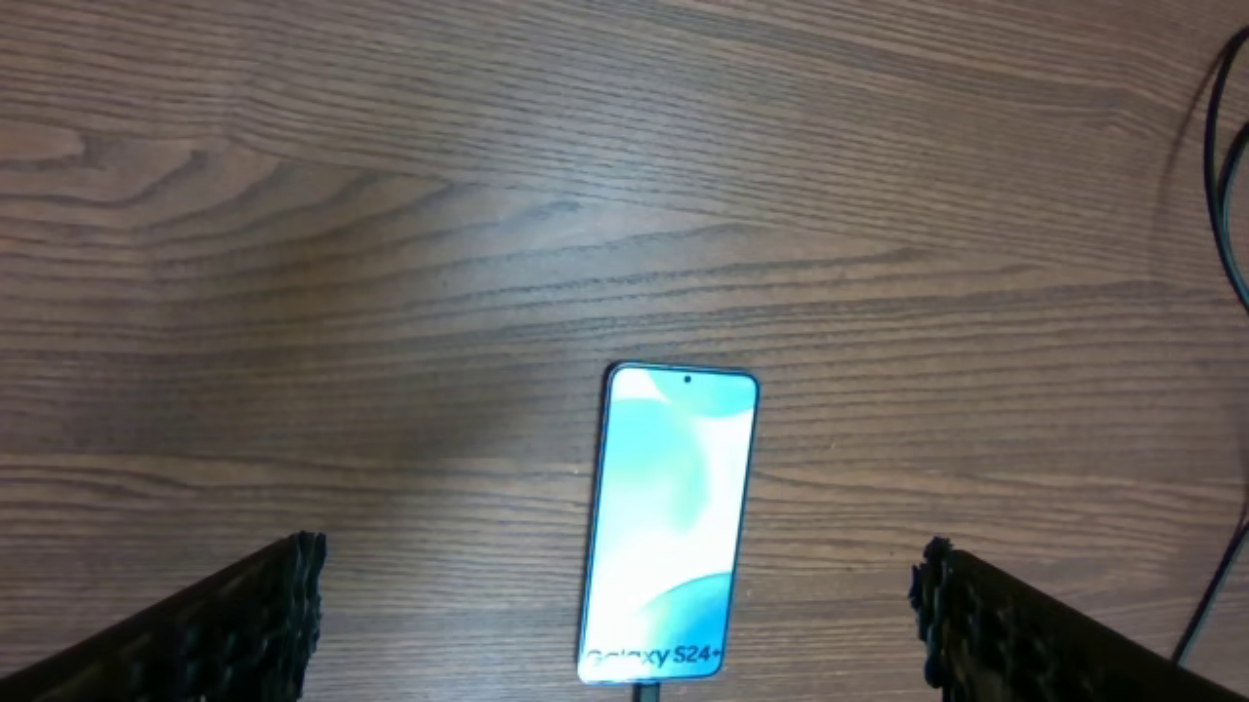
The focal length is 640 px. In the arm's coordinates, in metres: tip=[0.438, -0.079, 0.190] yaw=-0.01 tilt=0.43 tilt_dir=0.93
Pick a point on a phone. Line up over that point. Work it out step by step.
Phone: pixel (678, 410)
Where the gripper would land: (506, 380)
Offset right in the picture: about 0.078 m
Offset up in the picture: about -0.014 m
Picture right, in the arm's axes = (cos(yaw), sin(yaw)) = (cos(-0.01), sin(-0.01)) = (1.000, -0.010)
Picture up, in the arm's axes = (-sin(yaw), cos(yaw)) = (0.010, 1.000)
Move = offset right * picture right + offset up * picture up = 0.078 * (1.000, -0.010) + (-0.014) * (0.010, 1.000) = (0.078, -0.015) m
New position = tip + move = (0.438, -0.079) + (0.078, -0.015) = (0.516, -0.094) m
Distance to move = sqrt(0.078^2 + (-0.015)^2) = 0.079 m
Already lined up (within 0.02 m)? 0.079 >= 0.02, so no
